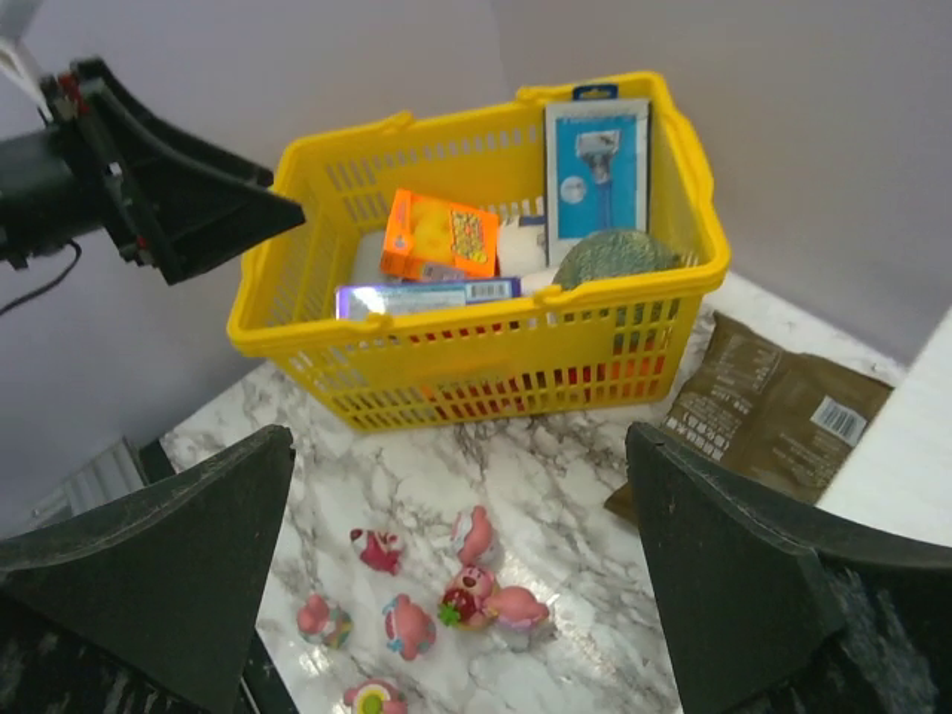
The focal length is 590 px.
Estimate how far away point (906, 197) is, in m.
0.534
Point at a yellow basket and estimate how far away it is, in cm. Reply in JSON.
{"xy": [603, 342], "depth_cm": 55.9}
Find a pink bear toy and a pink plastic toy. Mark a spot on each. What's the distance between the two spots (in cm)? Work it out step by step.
Pink bear toy: at (516, 609), depth ≈ 51.9 cm
Pink plastic toy: at (411, 631), depth ≈ 53.1 cm
Gap across the image ≈ 9.9 cm
Depth gap = 53.1 - 51.9 = 1.2 cm
Total distance = √(gap across the image² + depth gap²) = √(9.9² + 1.2²) = 10.0 cm
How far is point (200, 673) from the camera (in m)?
0.099
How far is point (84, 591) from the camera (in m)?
0.071
